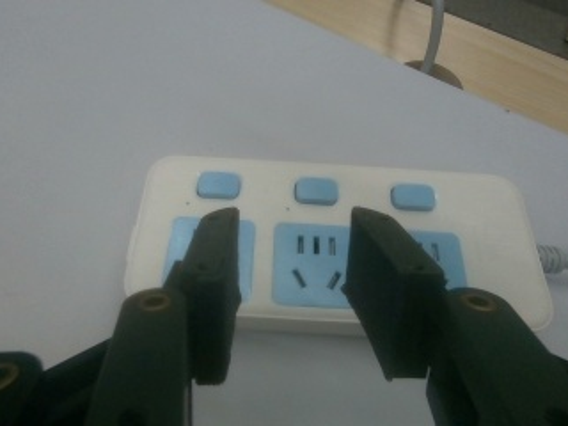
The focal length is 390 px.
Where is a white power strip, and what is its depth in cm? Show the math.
Position in the image: (460, 213)
Endpoints: (336, 333), (345, 165)
Span in pixels = √((345 − 336)² + (333 − 165)²) = 168 px
Real span ≈ 7.2 cm
Depth = focal length × real span / span in pixels = 390 × 7.2 / 168 = 16.7 cm
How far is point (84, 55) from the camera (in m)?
0.239
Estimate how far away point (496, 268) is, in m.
0.152
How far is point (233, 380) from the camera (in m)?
0.158
